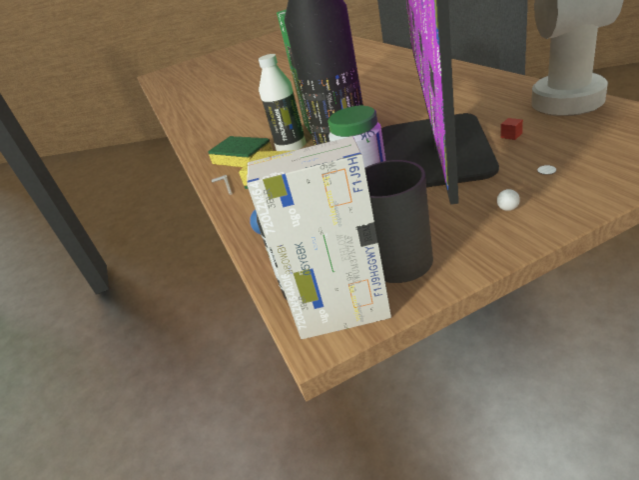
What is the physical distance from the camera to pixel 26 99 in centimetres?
392.4

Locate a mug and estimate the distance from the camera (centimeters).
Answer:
(400, 219), 45.8 centimeters

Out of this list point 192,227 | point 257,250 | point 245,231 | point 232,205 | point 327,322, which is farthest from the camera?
point 192,227

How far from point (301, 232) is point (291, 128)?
474 mm

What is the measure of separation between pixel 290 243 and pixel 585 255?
1.710 meters

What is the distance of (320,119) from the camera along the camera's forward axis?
68.1 cm

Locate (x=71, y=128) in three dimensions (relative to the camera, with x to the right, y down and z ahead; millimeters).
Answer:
(-2160, -969, 4032)

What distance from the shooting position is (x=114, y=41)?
3514 millimetres

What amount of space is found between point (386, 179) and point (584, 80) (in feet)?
1.413

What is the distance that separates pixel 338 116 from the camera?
543 millimetres

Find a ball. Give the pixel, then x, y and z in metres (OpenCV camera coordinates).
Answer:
[508, 200], at (0.225, -0.047, 0.552)

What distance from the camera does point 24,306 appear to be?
7.591ft

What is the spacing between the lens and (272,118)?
0.820m

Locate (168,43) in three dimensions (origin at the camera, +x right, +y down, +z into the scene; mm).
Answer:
(-1132, -1468, 3464)

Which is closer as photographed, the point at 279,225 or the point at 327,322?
the point at 279,225

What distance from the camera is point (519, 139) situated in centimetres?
70.5

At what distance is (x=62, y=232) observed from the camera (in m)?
2.056

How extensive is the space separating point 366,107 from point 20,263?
9.207ft

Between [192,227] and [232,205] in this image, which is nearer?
[232,205]
